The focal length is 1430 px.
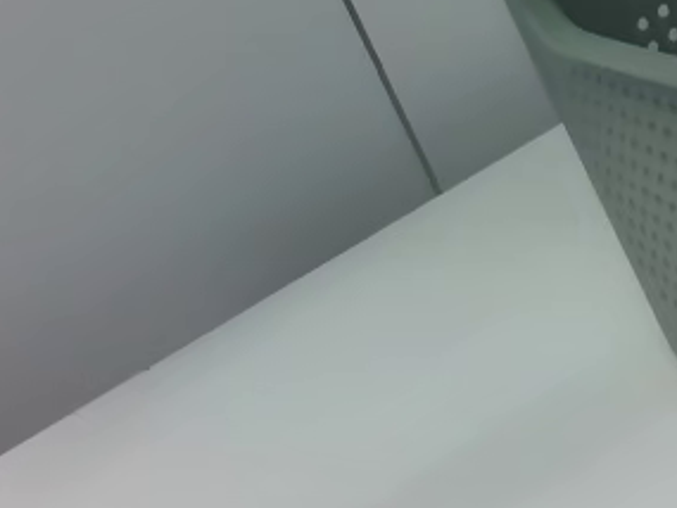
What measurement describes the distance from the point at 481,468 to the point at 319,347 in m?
0.174

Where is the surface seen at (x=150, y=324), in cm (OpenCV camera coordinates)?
(-11.7, 4.4, 90.9)

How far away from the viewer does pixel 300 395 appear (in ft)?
2.196

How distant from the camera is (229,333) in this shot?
774mm

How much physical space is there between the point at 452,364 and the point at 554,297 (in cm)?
5.5

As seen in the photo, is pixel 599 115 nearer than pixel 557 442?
Yes

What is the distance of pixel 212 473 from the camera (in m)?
0.645

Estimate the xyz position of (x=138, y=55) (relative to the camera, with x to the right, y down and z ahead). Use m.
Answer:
(-0.118, -0.117, 0.849)

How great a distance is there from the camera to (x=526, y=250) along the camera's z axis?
2.257 feet

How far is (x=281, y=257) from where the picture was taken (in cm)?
90.8

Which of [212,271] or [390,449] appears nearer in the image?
[390,449]

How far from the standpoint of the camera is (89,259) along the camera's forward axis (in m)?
0.887

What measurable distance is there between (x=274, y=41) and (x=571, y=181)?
22.1 cm

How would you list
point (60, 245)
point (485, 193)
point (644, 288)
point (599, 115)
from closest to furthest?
point (599, 115)
point (644, 288)
point (485, 193)
point (60, 245)

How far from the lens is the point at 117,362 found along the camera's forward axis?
914 mm

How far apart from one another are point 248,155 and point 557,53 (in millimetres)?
468

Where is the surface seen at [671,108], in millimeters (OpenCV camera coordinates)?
(90, -40, 386)

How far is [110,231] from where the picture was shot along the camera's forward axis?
884 mm

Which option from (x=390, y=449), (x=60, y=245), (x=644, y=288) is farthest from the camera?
(x=60, y=245)

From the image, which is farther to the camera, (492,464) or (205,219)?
(205,219)

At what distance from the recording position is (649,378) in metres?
0.545

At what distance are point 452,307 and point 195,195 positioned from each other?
0.854 feet

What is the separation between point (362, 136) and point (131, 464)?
28.6cm
